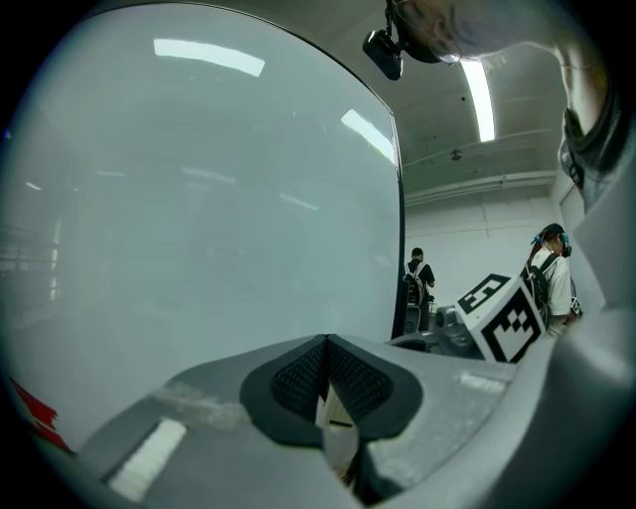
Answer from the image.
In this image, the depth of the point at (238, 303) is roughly 13.2 centimetres.
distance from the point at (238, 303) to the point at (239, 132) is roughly 18.6 centimetres
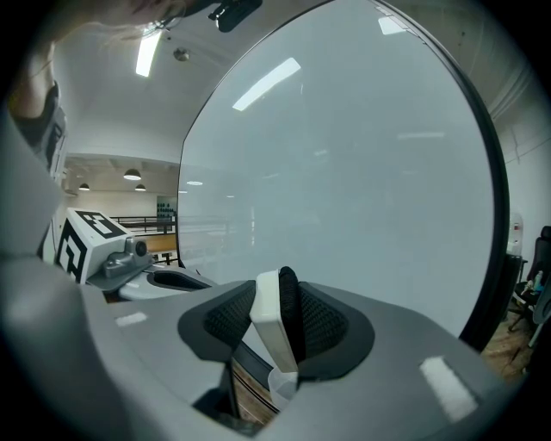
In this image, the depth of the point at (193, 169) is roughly 50.2 centimetres.
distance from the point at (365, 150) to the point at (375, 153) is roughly 1.1 centimetres
